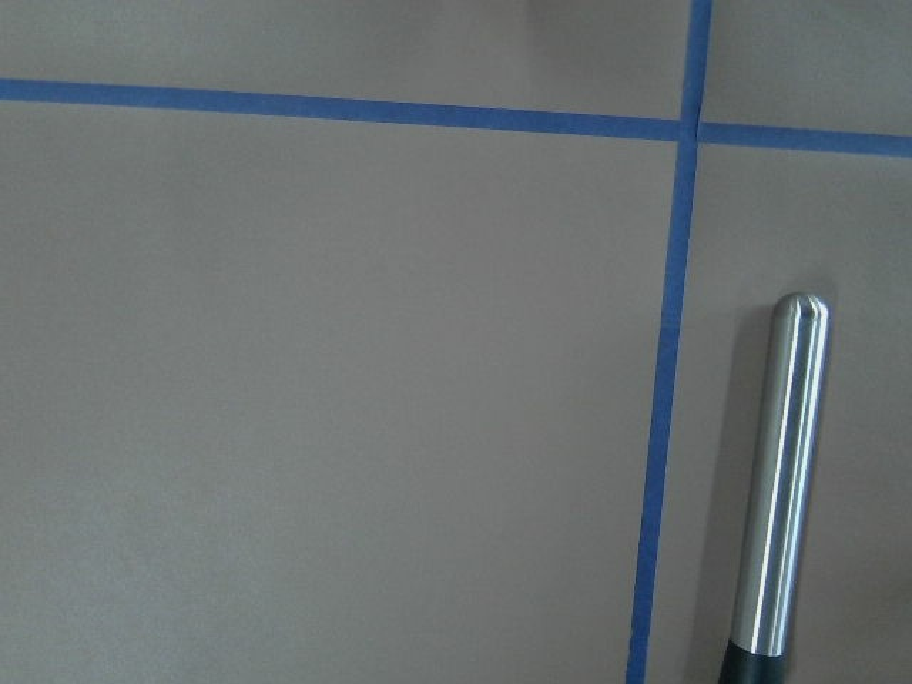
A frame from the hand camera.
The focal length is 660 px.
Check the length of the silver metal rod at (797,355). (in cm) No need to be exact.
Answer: 17 cm
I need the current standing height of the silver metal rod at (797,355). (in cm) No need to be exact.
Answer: 2 cm
